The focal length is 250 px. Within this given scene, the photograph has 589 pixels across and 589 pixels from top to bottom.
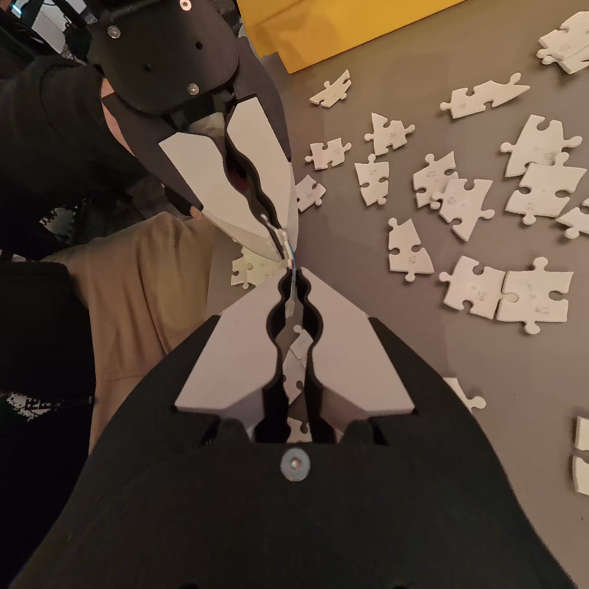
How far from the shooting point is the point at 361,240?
18.1 cm

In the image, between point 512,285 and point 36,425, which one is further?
point 36,425

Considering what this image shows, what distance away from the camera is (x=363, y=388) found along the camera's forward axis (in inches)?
2.72

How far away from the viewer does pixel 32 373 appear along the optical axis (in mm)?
223

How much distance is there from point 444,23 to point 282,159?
19.5 centimetres

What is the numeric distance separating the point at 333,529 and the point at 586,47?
27.7 centimetres

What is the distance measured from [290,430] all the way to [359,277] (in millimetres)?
114

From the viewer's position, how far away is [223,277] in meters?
0.23

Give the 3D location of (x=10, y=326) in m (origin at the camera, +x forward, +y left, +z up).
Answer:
(0.224, 0.257, -0.029)

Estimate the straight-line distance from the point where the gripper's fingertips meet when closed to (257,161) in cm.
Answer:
6.9

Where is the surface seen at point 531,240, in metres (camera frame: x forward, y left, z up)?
(0.138, -0.133, 0.030)

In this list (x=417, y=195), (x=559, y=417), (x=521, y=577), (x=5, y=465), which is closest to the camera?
(x=521, y=577)

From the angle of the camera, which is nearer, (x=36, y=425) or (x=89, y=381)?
(x=36, y=425)

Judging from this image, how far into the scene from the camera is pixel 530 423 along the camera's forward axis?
119mm

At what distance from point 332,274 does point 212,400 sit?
5.35 inches

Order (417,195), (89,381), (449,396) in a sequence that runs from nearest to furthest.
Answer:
(449,396) → (417,195) → (89,381)

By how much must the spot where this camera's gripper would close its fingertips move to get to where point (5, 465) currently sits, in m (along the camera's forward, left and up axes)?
(0.040, 0.225, -0.148)

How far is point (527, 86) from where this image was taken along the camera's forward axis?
0.16 metres

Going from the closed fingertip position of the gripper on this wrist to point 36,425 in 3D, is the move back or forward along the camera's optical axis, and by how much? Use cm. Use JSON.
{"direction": "forward", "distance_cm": 6.1}

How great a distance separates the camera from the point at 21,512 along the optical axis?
20.1cm

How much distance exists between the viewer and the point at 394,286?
6.41 inches

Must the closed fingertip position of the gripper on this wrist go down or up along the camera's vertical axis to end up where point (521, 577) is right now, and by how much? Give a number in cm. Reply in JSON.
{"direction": "down", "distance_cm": 5.8}

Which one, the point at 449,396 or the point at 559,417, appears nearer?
the point at 449,396

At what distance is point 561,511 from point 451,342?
79 mm

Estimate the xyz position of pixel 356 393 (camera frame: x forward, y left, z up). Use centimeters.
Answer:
(6.8, -1.7, -2.7)

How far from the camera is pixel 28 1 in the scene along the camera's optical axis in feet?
4.97

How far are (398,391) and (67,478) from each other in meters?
0.33
